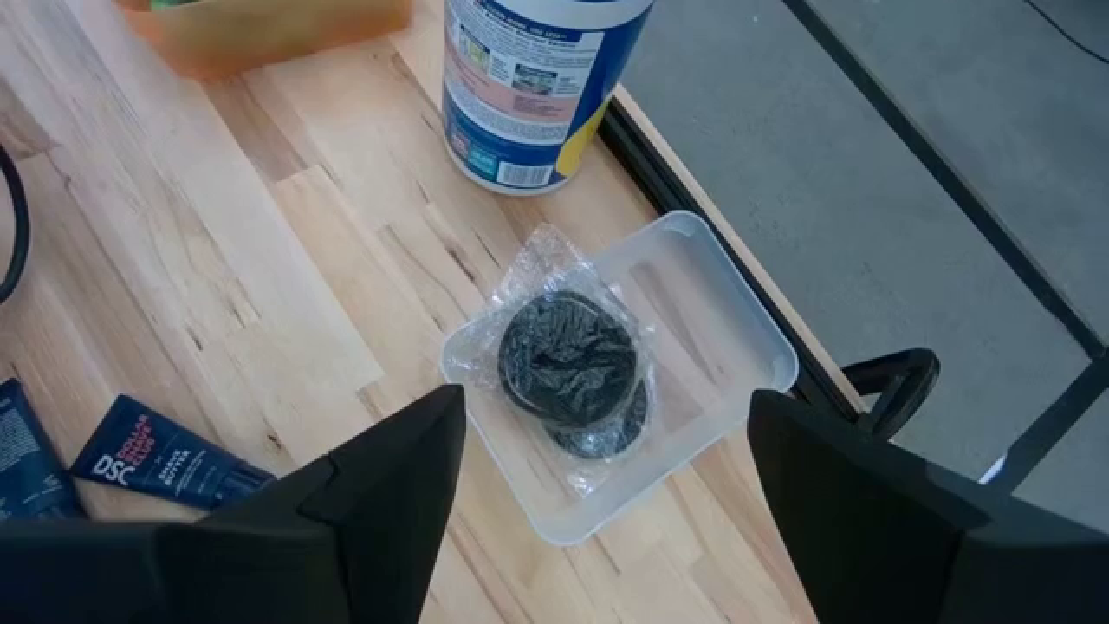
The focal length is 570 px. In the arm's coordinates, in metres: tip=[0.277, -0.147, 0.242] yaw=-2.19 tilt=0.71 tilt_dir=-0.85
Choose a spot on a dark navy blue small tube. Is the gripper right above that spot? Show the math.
Dark navy blue small tube: at (144, 456)
Spot straight below the gripper: (489, 478)
Gap right in the image ≈ -0.187 m
Gap up in the image ≈ 0.007 m
Image right, in the arm's axes = (cos(yaw), sin(yaw)) = (cos(-2.19), sin(-2.19)) = (-0.580, -0.814)
Image up, in the arm's axes = (-sin(yaw), cos(yaw)) = (0.814, -0.580)
Move = gap right × image right + gap up × image up = -0.187 × (-0.580, -0.814) + 0.007 × (0.814, -0.580) = (0.114, 0.148) m
Goal = tip + move = (0.277, -0.147) + (0.114, 0.148) = (0.391, 0.001) m
Distance to move = √(0.114² + 0.148²) = 0.187 m
Lined up (within 0.02 m)? 0.187 ≥ 0.02, so no
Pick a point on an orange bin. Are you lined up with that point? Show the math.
Orange bin: at (217, 37)
Spot straight below the gripper: (489, 478)
Gap right in the image ≈ -0.186 m
Gap up in the image ≈ 0.261 m
Image right, in the arm's axes = (cos(yaw), sin(yaw)) = (cos(-2.19), sin(-2.19)) = (-0.580, -0.814)
Image up, in the arm's axes = (-sin(yaw), cos(yaw)) = (0.814, -0.580)
Move = gap right × image right + gap up × image up = -0.186 × (-0.580, -0.814) + 0.261 × (0.814, -0.580) = (0.320, 0.000) m
Goal = tip + move = (0.277, -0.147) + (0.320, 0.000) = (0.597, -0.147) m
Distance to move = √(0.320² + 0.000²) = 0.320 m
Lined up (within 0.02 m)? 0.320 ≥ 0.02, so no
